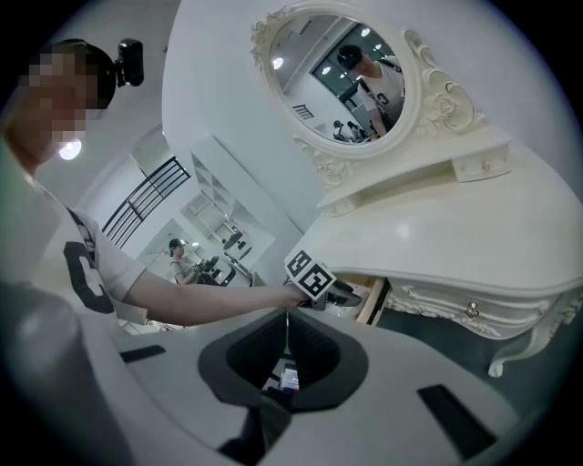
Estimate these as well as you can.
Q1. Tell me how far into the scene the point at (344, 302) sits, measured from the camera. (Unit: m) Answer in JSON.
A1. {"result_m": 0.291}

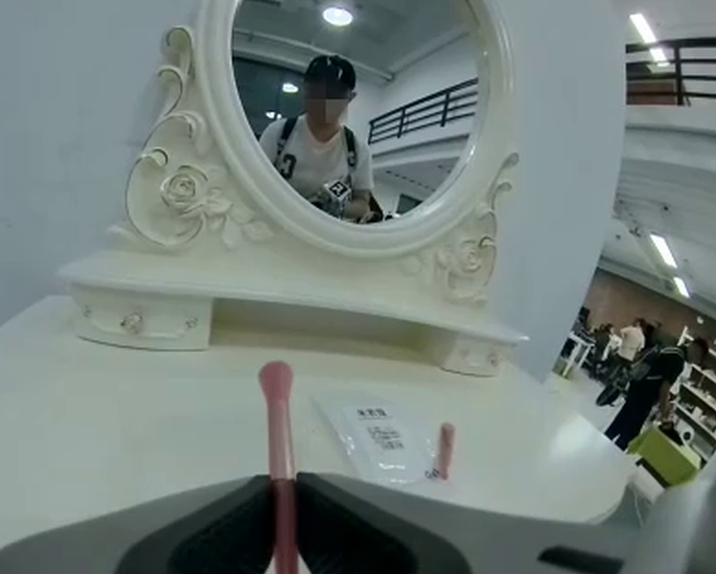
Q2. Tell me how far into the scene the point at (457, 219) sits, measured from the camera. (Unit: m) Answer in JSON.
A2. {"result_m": 0.521}

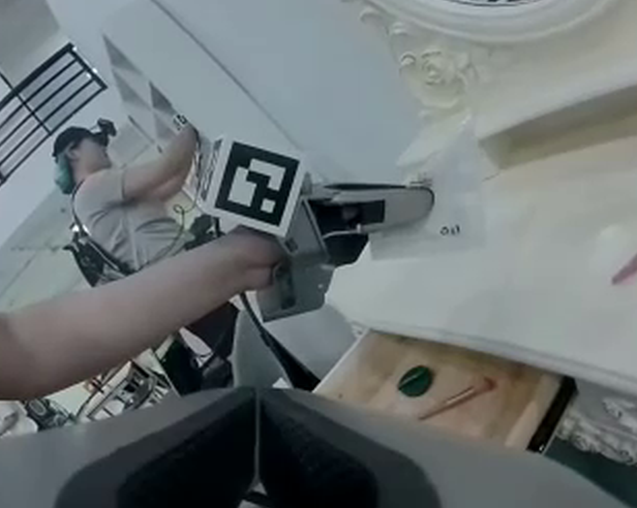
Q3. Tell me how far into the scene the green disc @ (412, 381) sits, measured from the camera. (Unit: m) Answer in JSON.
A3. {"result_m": 0.486}

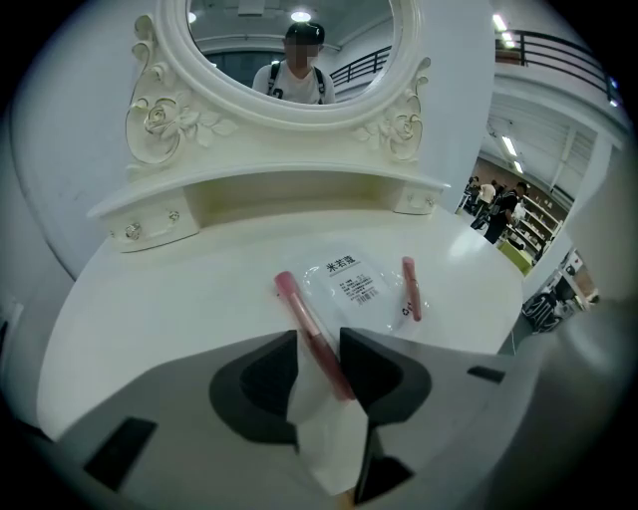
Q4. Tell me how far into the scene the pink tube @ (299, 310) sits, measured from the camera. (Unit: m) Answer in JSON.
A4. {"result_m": 0.121}

